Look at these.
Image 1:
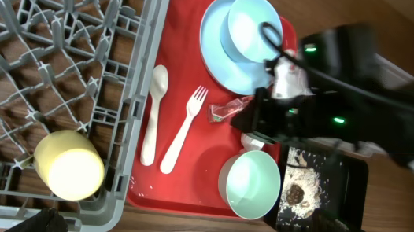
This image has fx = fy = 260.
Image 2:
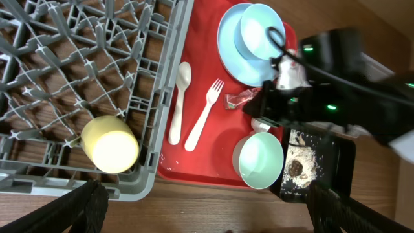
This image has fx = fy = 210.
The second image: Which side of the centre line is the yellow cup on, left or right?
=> left
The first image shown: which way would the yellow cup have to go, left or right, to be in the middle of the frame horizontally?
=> right
